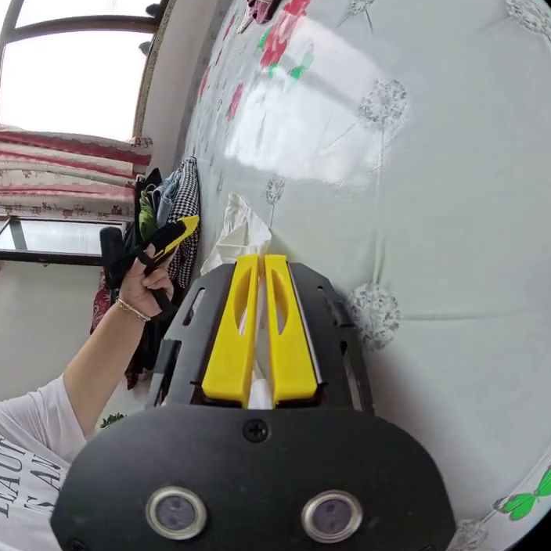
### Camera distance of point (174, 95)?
106.1 centimetres.

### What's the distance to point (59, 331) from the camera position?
Estimated at 123.2 centimetres.

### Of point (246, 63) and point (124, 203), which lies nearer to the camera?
Point (246, 63) is nearer the lens.

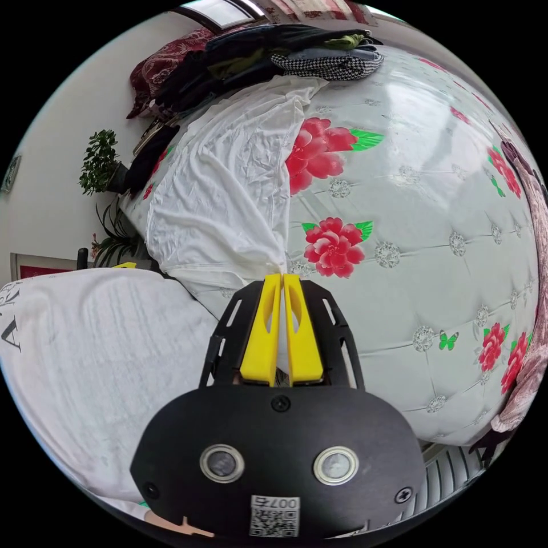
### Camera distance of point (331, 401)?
4.3 centimetres.

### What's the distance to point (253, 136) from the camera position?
Estimated at 26.6 centimetres.

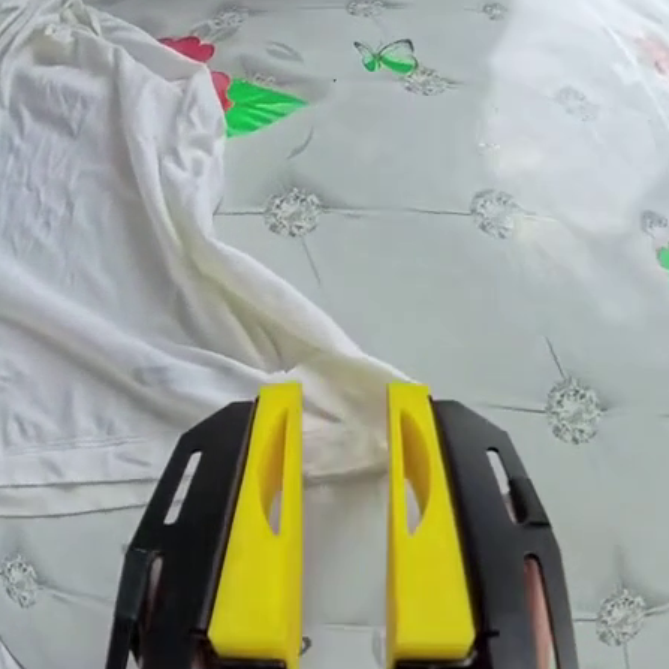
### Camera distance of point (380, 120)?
25.7 centimetres.

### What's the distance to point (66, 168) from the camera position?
Estimated at 26.5 centimetres.

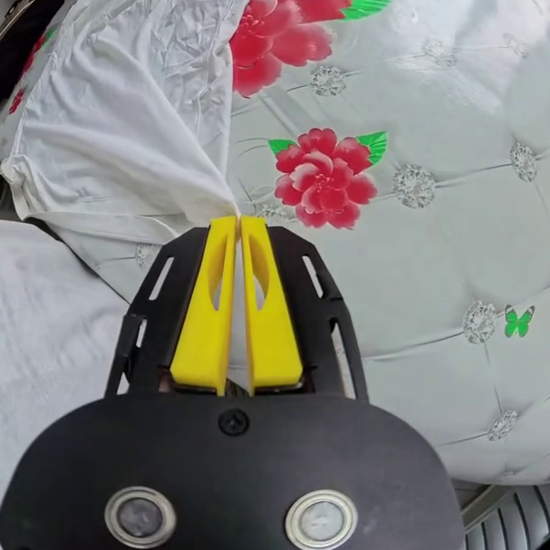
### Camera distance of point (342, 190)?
18.3 centimetres.

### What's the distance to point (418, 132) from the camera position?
Estimated at 16.5 centimetres.

